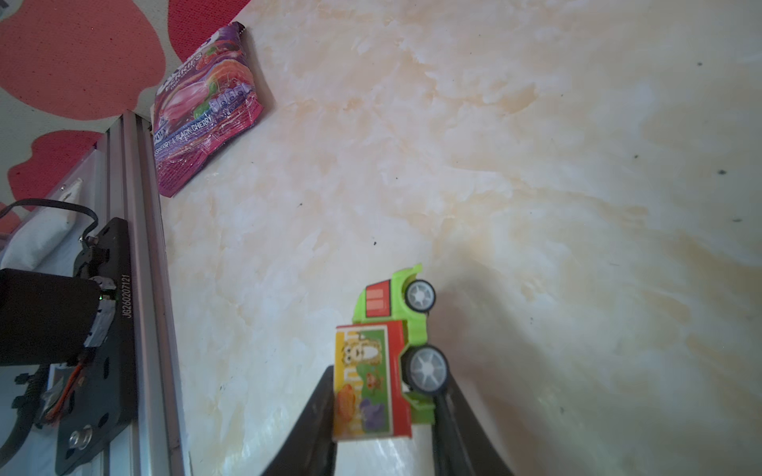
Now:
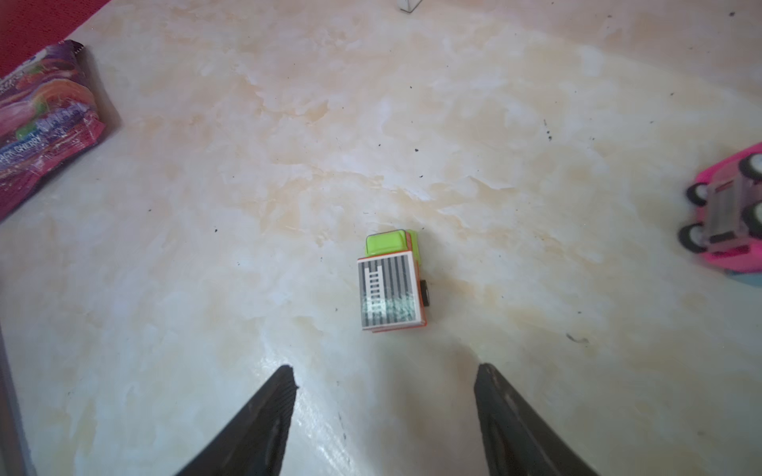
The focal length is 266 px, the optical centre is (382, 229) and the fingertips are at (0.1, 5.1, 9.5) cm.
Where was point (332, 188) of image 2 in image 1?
[547, 214]
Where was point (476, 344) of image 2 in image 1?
out of view
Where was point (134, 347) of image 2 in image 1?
[282, 361]
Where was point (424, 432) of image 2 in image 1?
out of view
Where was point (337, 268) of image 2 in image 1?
[562, 343]
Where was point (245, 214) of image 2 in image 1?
[412, 230]
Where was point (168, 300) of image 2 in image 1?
[319, 315]
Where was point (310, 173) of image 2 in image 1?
[508, 188]
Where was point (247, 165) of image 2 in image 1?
[414, 165]
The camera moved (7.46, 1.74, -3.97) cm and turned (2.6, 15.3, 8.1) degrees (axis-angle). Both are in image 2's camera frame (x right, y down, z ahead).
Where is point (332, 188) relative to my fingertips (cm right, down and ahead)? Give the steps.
Same point in image 1: (547, 214)
Lens distortion: small
Without the rotation = (547, 214) rotated by (-2.6, -15.3, -8.1) degrees = (458, 211)
Disparity in x = 458 - 332 = 126 px
Pixels from centre = 458 - 382 = 76 px
Depth = (focal length * move right - pixels from centre * move ahead) / disparity = (266 * 7.46 - 76 * (-3.97)) / 126 = (1984.36 - (-301.72)) / 126 = 2286.08 / 126 = 18.1 cm
Right of the camera ≈ -3.4 cm
Down from the camera ≈ -2.6 cm
From the fingertips = (right, down, depth) - fingertips = (-3.4, -2.6, 18.1) - (0.1, 5.1, 9.5) = (-3.5, -7.7, 8.6) cm
Would the fingertips close on that exact spot? no
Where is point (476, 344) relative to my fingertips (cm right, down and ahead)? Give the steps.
Same point in image 1: out of view, so can't triangulate
Depth by eye ≈ 13.4 cm
Right of the camera ≈ 4.7 cm
Down from the camera ≈ 5.4 cm
From the fingertips = (right, down, depth) - fingertips = (4.7, 5.4, 13.4) - (0.1, 5.1, 9.5) = (4.6, 0.3, 3.9) cm
Would the fingertips close on that exact spot? no
